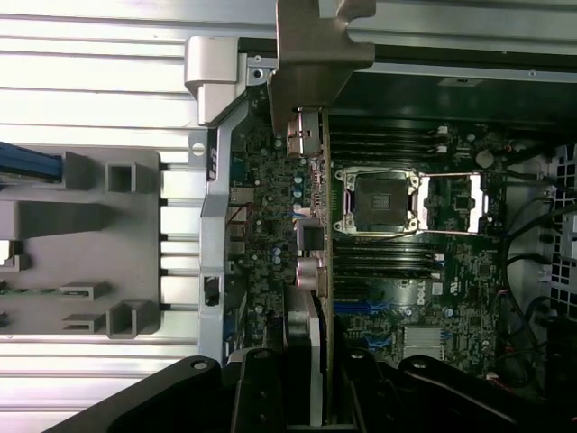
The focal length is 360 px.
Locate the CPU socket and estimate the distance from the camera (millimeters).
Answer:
[377,201], 386 millimeters

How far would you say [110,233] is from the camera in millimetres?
395

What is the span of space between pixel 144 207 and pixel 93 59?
17.7 centimetres

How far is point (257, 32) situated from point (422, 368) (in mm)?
395

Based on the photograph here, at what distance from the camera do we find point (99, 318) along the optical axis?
385mm

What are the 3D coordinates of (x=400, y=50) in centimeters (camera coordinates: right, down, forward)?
(7.8, -11.6, 24.2)

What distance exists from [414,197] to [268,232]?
0.533 ft

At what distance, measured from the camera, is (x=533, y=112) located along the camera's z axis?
0.339 metres

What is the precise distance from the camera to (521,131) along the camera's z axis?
0.395 metres

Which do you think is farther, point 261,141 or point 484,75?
point 261,141

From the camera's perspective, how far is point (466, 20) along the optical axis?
40.3 centimetres

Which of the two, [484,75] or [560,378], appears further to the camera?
[560,378]

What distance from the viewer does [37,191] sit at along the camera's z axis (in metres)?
0.388

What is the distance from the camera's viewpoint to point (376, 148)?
1.263 ft

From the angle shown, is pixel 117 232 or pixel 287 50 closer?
pixel 287 50

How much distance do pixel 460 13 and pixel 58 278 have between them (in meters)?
0.547

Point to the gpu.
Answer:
[311, 244]

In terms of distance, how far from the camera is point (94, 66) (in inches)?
15.51

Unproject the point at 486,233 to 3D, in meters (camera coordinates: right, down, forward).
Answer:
(0.221, 0.014, 0.392)
